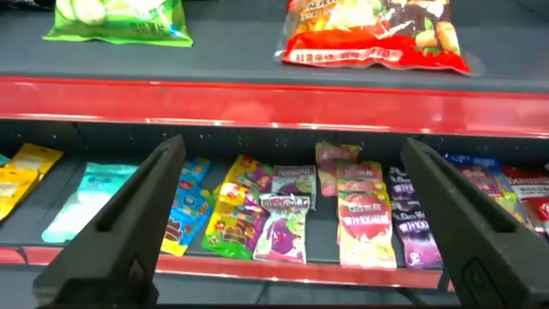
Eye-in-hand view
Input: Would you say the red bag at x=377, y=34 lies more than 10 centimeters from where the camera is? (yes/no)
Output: Yes
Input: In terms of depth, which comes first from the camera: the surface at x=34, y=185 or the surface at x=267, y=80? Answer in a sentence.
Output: The surface at x=267, y=80 is nearer the lens.
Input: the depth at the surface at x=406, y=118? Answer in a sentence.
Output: The surface at x=406, y=118 sits about 26.2 centimeters away.
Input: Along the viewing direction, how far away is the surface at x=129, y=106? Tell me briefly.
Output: About 27.6 centimeters from the camera.
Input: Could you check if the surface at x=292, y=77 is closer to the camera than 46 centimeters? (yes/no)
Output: Yes
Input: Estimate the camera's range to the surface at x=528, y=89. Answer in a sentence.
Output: The camera is 25.5 centimeters from the surface at x=528, y=89.
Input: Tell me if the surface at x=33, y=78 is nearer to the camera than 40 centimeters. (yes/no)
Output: Yes
